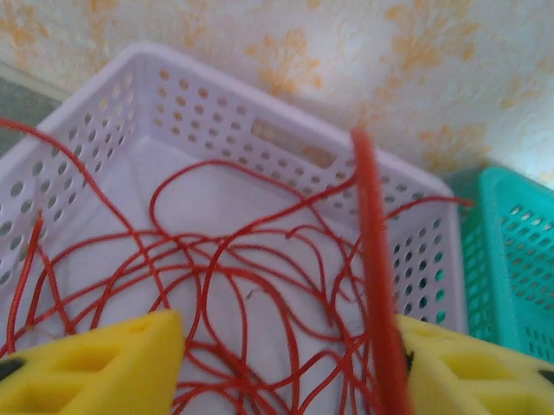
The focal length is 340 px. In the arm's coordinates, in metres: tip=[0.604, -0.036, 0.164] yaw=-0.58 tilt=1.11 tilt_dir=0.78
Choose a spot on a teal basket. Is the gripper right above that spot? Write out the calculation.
Teal basket: pixel (525, 323)
Spot straight below the gripper: (193, 392)
Error right in the picture ≈ 0.298 m
Error up in the picture ≈ 0.069 m
Picture right, in the arm's axes = (cos(yaw), sin(yaw)) = (cos(-0.58), sin(-0.58)) = (0.836, -0.548)
Picture up, in the arm's axes = (-sin(yaw), cos(yaw)) = (0.548, 0.836)
Move = error right · picture right + error up · picture up = 0.298 · (0.836, -0.548) + 0.069 · (0.548, 0.836) = (0.287, -0.106) m
New position = tip + move = (0.604, -0.036) + (0.287, -0.106) = (0.891, -0.142) m
Length of the move = √(0.287² + (-0.106)²) = 0.306 m
Lined up (within 0.02 m)? 0.306 ≥ 0.02, so no
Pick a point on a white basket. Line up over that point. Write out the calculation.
White basket: pixel (158, 112)
Spot straight below the gripper: (193, 392)
Error right in the picture ≈ -0.057 m
Error up in the picture ≈ 0.182 m
Picture right, in the arm's axes = (cos(yaw), sin(yaw)) = (cos(-0.58), sin(-0.58)) = (0.836, -0.548)
Picture up, in the arm's axes = (-sin(yaw), cos(yaw)) = (0.548, 0.836)
Move = error right · picture right + error up · picture up = -0.057 · (0.836, -0.548) + 0.182 · (0.548, 0.836) = (0.052, 0.183) m
New position = tip + move = (0.604, -0.036) + (0.052, 0.183) = (0.656, 0.147) m
Length of the move = √(0.052² + 0.183²) = 0.190 m
Already lined up (within 0.02 m)? 0.190 ≥ 0.02, so no
